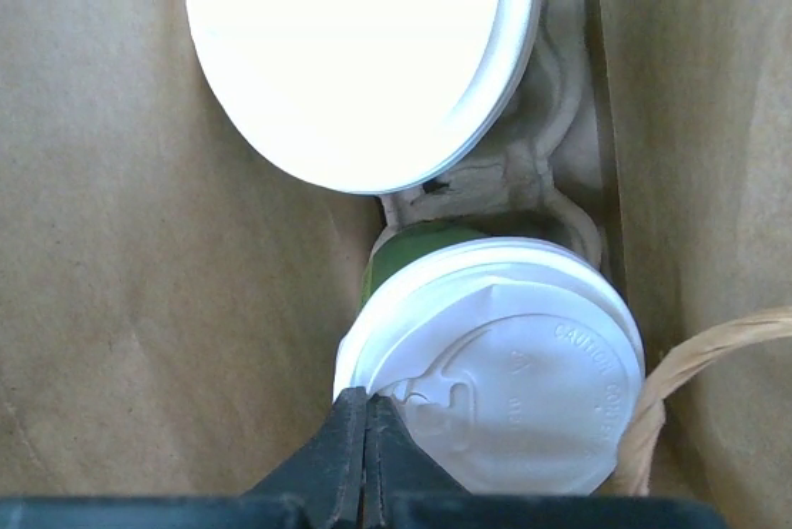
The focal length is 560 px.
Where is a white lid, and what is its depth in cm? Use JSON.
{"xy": [359, 96], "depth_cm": 13.5}
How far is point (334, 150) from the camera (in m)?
0.140
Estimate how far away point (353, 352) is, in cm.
14.4
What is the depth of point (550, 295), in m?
0.136
